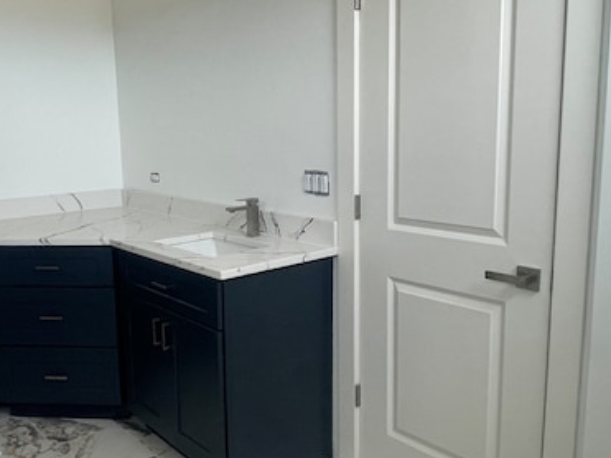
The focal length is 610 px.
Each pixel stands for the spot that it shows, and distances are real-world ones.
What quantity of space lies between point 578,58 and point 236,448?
1.63 meters

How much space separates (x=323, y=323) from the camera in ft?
7.77

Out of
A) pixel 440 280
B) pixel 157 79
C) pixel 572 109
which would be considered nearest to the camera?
pixel 572 109

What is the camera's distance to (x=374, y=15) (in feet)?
6.78

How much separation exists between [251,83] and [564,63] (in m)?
1.33

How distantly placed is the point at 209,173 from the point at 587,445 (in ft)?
6.30

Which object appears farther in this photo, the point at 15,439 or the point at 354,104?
the point at 15,439

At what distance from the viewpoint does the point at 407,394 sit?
220 cm

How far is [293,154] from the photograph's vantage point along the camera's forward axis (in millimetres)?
2449

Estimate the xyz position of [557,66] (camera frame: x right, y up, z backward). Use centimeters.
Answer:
(66, 43, -167)

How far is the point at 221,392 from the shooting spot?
2.11 m

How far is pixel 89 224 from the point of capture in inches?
120

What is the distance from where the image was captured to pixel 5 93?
10.3 ft

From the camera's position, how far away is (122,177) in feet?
11.9

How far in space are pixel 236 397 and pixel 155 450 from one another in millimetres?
691

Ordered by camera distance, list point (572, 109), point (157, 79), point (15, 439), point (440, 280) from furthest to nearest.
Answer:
point (157, 79)
point (15, 439)
point (440, 280)
point (572, 109)

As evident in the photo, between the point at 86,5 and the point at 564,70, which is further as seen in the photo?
the point at 86,5

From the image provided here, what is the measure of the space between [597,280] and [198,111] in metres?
1.96

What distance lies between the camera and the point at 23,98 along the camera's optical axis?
3209mm

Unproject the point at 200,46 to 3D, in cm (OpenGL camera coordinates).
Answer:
(-51, 87, -285)

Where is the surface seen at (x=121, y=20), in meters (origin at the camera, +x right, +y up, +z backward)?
(-1.07, 1.20, -3.40)

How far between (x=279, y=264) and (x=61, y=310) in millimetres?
1203

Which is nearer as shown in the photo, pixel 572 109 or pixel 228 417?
pixel 572 109
